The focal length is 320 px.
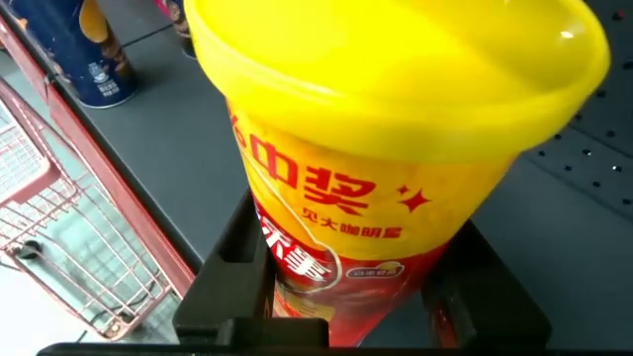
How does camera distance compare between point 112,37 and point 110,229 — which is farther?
point 110,229

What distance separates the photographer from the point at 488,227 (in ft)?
0.913

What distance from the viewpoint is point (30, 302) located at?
106.2 cm

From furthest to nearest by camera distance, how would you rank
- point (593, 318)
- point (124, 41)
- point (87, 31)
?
point (124, 41), point (87, 31), point (593, 318)

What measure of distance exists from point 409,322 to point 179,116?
29.3 cm

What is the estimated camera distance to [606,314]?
0.793 ft

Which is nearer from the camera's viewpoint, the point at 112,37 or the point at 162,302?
the point at 112,37

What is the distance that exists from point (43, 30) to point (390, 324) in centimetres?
36.7

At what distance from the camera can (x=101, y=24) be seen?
30.1 cm

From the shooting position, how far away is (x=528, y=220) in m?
0.285

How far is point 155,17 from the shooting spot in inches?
18.05

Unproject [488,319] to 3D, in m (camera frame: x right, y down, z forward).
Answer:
(0.036, 0.030, 0.069)

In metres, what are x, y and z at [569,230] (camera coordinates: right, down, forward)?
(0.218, 0.045, 0.281)

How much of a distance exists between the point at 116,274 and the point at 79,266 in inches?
4.56

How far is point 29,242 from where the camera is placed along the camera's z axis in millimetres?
1125

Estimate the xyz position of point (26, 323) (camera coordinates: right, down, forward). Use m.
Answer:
(-0.924, 0.463, 1.037)

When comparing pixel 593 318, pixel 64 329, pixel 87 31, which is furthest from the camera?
pixel 64 329

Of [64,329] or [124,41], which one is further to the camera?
[64,329]

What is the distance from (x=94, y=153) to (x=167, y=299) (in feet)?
2.975

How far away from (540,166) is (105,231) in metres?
1.359

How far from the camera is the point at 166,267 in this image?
0.922ft

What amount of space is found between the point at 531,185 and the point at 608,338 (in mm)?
129

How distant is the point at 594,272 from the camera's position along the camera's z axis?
0.854 feet
